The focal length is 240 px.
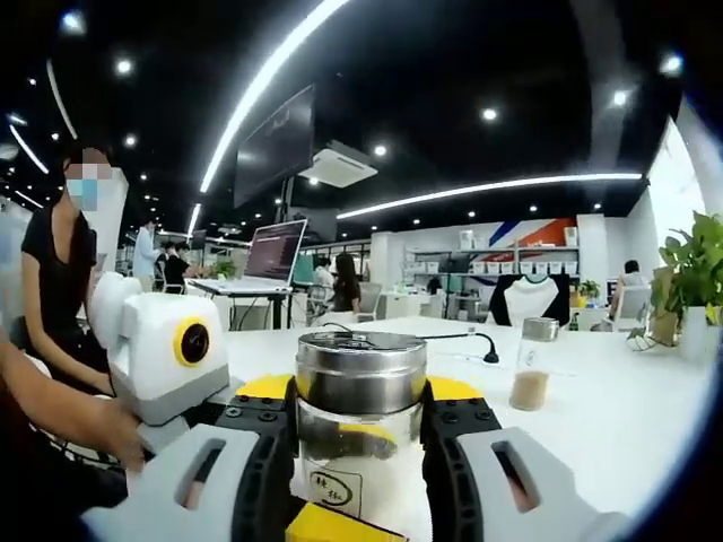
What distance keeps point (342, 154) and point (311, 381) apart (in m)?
3.212

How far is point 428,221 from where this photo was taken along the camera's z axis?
5.852 m

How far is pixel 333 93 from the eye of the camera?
6.954 ft

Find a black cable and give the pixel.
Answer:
(452, 335)

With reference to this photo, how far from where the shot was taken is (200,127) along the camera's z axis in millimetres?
2351

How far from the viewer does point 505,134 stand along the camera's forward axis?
2.375 metres

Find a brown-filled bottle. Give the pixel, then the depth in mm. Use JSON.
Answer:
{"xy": [533, 364], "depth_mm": 225}

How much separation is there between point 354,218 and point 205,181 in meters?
3.789

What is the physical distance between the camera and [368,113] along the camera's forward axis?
2469 millimetres

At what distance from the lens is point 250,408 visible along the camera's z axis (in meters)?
0.069

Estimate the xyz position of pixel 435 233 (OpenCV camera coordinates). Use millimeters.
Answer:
(1943, -959, 5819)

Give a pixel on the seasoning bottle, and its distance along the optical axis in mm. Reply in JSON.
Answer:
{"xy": [362, 378], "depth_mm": 76}

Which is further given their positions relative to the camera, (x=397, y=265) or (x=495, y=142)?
(x=397, y=265)

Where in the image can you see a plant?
(689, 283)

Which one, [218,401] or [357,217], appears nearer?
[218,401]

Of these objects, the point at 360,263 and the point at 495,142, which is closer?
the point at 495,142

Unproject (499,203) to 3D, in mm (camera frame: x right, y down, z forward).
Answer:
(3165, -1509, 4552)

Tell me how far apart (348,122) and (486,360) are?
309.7cm

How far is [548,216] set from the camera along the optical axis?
3888mm

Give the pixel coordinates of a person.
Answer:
(68,271)

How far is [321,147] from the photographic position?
2.925 m

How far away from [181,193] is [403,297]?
554.6cm
